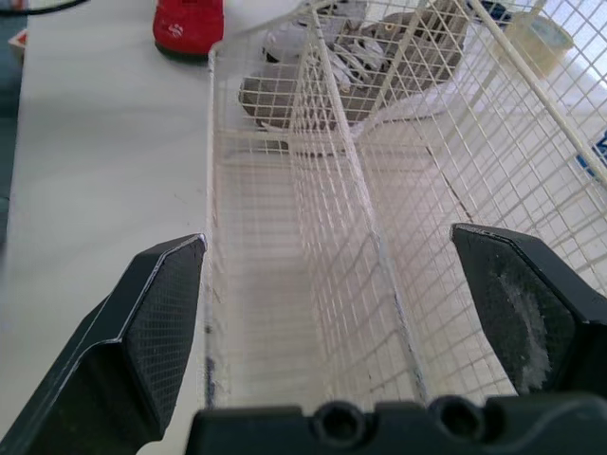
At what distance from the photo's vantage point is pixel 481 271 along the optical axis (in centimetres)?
8.6

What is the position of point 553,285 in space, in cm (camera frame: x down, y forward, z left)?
(1.0, 6.3, -4.3)

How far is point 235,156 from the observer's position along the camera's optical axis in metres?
0.340

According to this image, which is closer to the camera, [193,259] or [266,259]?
[193,259]

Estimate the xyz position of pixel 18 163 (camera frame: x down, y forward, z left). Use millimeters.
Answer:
(-51, 291, 228)

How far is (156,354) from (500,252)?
71 millimetres

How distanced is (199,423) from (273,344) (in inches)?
8.27

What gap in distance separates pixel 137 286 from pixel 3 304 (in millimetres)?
234

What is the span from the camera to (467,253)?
0.306ft

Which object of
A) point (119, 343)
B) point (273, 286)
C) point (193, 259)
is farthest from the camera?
point (273, 286)

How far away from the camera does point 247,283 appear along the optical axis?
27.2 centimetres

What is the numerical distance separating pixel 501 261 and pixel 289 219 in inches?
9.60

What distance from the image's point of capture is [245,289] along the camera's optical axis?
270 millimetres

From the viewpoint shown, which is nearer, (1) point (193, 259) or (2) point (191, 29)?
(1) point (193, 259)

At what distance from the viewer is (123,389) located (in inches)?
2.42

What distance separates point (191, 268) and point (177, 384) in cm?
2.6

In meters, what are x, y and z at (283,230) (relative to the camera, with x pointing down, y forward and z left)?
(0.003, 0.306, 0.018)

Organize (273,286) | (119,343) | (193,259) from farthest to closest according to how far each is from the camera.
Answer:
1. (273,286)
2. (193,259)
3. (119,343)

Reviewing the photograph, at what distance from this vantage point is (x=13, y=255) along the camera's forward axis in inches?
9.87

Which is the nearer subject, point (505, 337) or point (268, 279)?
point (505, 337)

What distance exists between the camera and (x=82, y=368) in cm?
5.5

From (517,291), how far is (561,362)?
0.015 meters

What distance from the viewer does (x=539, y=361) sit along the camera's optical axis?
0.067m
